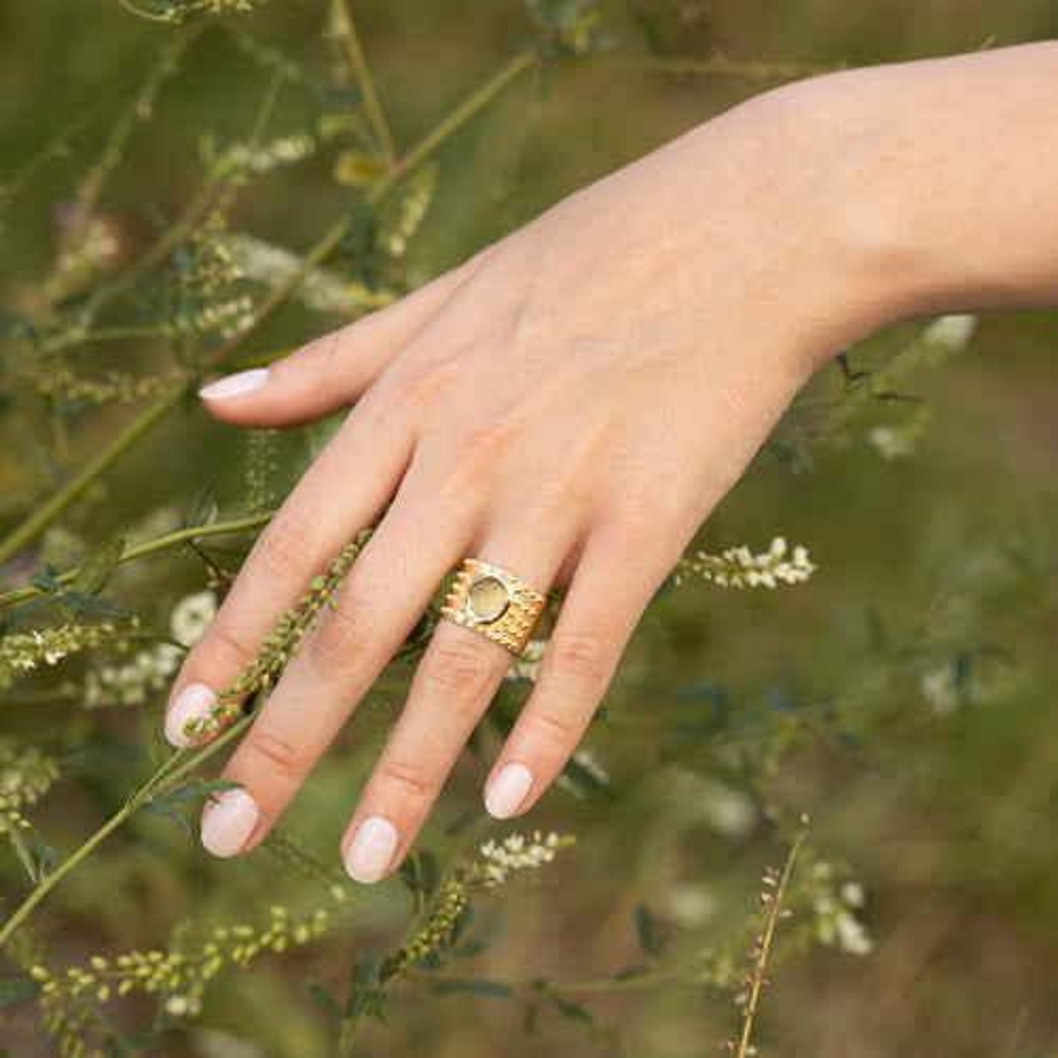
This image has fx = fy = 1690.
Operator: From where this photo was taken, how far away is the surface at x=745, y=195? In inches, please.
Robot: The surface at x=745, y=195 sits about 16.2 in away.
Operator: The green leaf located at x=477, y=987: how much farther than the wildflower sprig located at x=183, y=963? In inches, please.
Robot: 2.9 in behind.
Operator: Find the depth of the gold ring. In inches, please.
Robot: I'd estimate 15.9 in.
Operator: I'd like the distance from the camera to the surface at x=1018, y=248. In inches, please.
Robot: 16.0 in or so.
